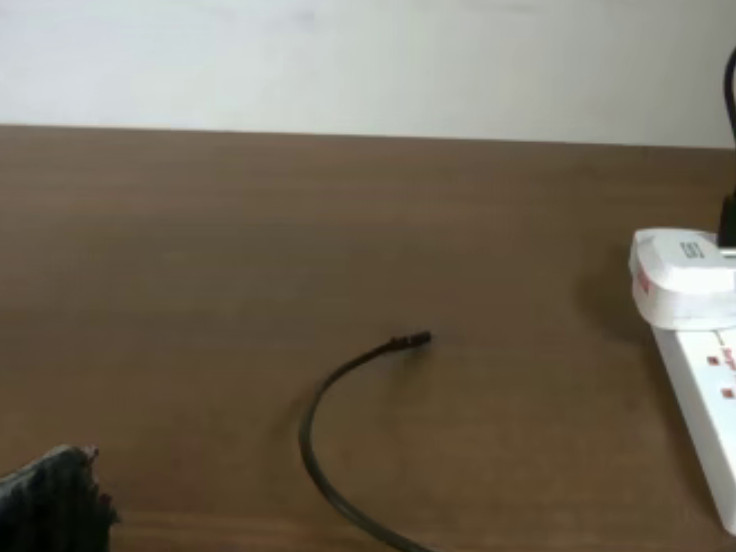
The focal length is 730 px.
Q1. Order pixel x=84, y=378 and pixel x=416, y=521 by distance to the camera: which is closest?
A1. pixel x=416, y=521

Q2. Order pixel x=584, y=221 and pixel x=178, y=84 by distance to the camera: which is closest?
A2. pixel x=584, y=221

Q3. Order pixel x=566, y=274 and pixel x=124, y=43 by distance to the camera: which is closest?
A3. pixel x=566, y=274

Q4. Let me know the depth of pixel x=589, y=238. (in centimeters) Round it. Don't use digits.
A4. forty-eight centimetres

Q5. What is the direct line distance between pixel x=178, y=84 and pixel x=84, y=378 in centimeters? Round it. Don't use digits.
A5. thirty-one centimetres

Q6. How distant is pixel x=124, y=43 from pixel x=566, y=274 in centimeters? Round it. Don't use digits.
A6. forty centimetres

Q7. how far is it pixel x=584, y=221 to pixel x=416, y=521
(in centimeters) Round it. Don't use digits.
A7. twenty-seven centimetres

